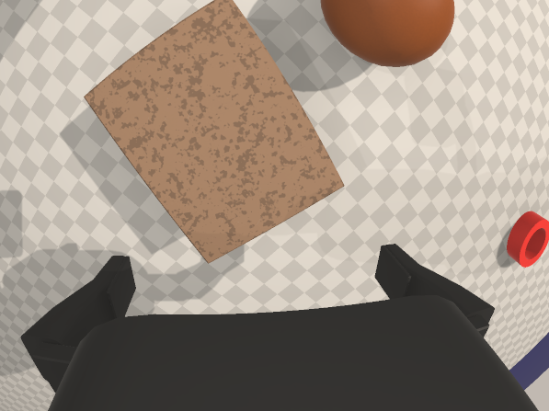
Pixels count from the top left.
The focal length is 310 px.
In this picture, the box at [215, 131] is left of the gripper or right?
left
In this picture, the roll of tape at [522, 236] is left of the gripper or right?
right
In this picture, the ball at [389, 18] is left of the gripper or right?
right
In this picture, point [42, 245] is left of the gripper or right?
left
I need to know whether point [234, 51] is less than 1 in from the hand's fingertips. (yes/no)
no
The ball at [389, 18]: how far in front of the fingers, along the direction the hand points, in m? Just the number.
0.015
